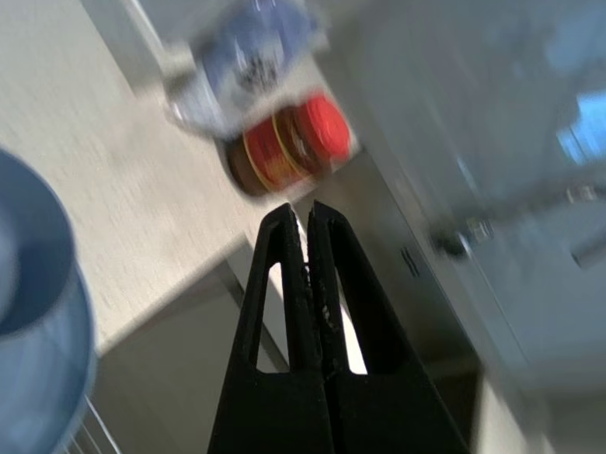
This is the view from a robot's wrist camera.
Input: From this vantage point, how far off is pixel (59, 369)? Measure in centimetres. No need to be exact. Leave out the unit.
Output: 28
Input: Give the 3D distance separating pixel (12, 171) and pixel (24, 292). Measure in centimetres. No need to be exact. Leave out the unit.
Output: 7
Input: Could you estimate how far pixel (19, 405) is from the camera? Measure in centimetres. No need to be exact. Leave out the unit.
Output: 26
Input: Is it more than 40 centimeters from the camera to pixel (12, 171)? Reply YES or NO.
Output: NO
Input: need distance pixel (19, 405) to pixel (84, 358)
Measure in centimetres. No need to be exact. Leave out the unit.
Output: 4
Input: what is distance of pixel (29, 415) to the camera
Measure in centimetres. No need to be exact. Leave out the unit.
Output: 26
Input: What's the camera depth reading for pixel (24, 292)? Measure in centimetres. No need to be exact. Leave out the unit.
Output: 28
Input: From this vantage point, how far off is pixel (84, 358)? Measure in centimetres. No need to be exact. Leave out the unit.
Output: 28
